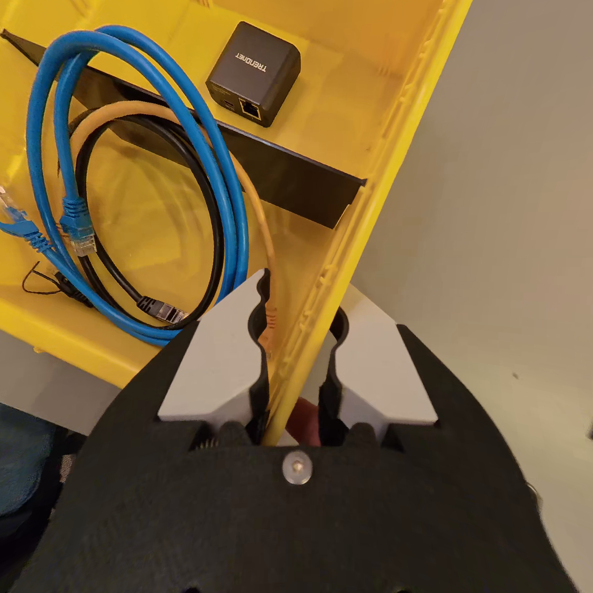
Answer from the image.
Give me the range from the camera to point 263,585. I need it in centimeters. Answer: 3.7 cm
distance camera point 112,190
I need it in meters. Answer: 0.193 m
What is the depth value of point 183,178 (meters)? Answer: 0.193 m
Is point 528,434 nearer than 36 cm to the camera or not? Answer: Yep
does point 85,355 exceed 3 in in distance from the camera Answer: Yep
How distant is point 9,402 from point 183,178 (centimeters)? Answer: 22.4 cm
